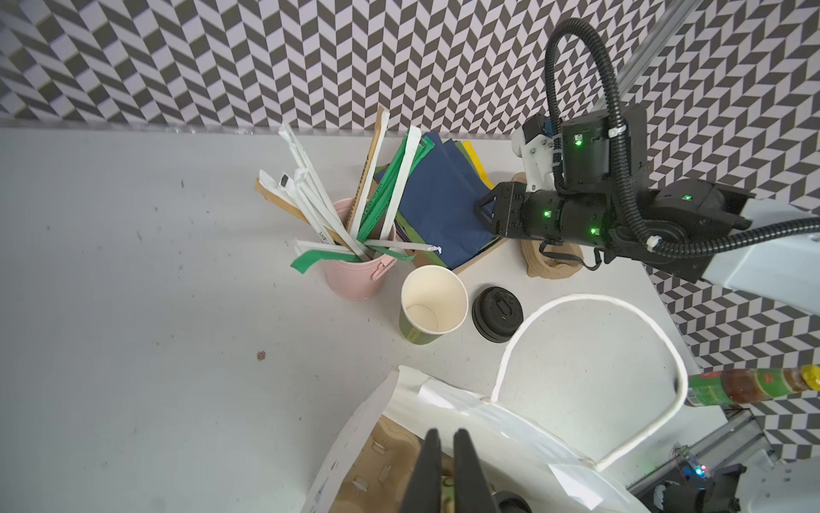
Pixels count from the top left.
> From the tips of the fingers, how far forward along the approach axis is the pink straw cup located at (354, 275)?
roughly 11.2 inches
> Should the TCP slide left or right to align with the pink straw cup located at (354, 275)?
left
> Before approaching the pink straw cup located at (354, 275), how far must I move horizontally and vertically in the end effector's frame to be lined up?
left by 4.3 inches and down by 3.5 inches
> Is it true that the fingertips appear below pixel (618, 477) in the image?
no
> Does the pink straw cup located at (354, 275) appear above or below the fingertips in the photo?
above
